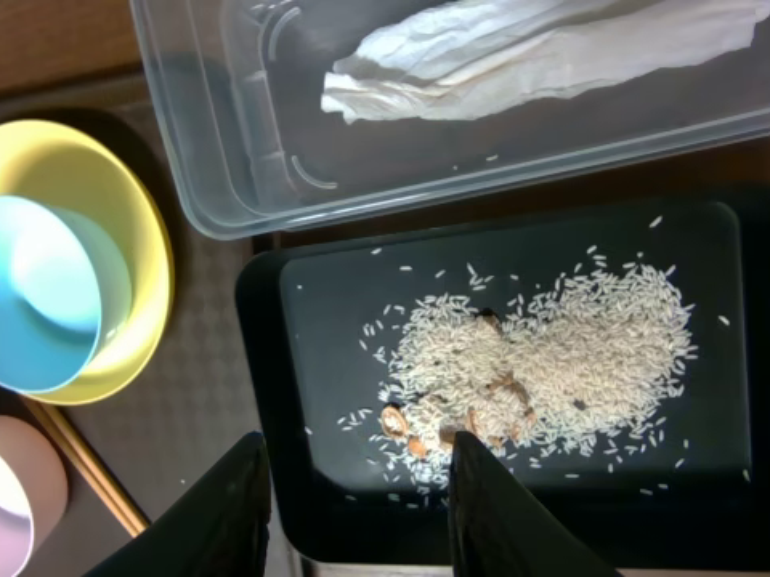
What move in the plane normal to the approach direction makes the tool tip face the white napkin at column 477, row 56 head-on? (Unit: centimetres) right by 5.9 cm; up by 6.8 cm
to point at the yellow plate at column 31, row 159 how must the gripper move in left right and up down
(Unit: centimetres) left by 21.4 cm; up by 0.6 cm
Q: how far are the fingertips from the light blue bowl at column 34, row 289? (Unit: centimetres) 34.8 cm
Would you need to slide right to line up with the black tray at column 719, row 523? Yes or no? yes
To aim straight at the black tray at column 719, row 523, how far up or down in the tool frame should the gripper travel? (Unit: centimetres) down by 16.1 cm
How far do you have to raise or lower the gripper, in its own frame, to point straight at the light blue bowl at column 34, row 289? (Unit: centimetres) down by 8.0 cm
